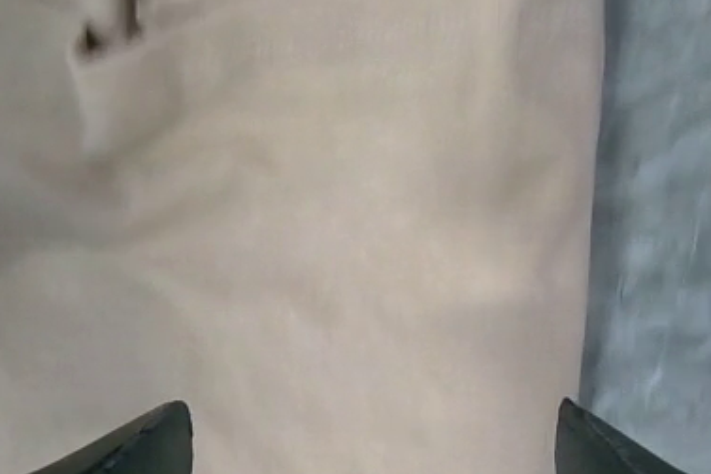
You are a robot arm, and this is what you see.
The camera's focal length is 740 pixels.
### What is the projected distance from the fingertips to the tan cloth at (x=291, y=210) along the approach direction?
95 mm.

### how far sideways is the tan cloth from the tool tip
28 mm to the left.

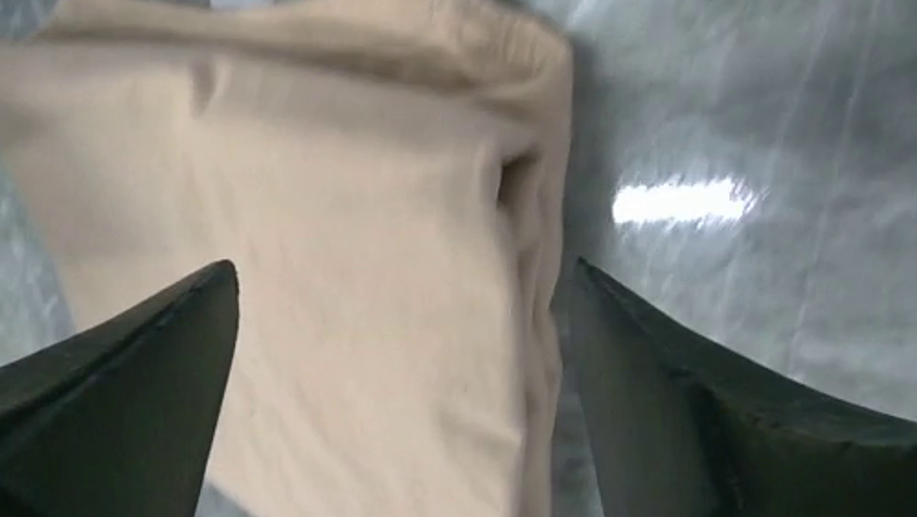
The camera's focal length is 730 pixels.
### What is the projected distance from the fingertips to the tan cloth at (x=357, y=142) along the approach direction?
47 mm.

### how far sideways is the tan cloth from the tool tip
13 mm to the left.

